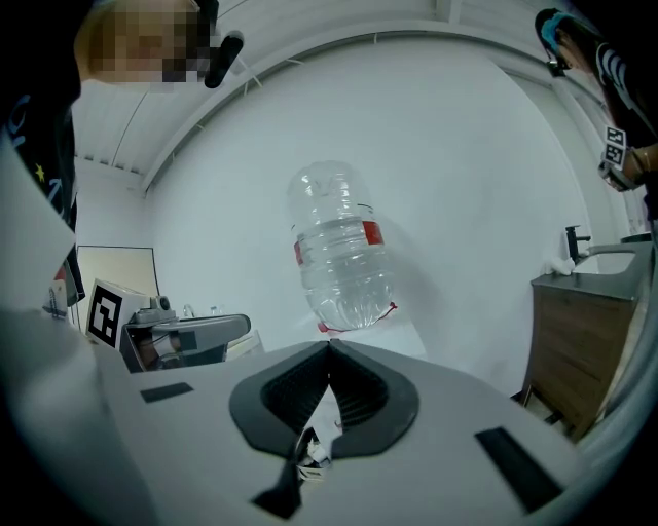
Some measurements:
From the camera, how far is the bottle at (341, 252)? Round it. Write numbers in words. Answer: Thirty-three centimetres.
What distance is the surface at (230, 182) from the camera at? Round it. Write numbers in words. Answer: Seventy-eight centimetres.
